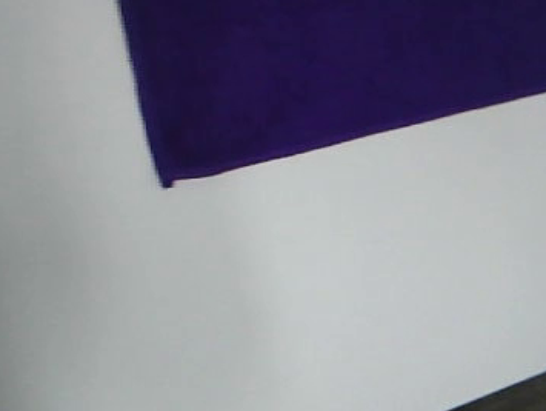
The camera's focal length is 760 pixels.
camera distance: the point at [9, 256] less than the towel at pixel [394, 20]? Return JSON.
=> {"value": true}
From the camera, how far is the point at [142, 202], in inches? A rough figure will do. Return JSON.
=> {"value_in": 12}
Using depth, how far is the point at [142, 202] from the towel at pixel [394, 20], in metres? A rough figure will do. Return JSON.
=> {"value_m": 0.15}
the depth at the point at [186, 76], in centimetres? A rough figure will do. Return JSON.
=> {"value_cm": 32}
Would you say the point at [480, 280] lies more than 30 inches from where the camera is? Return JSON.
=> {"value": false}
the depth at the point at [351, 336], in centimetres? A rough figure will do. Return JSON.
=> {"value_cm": 33}
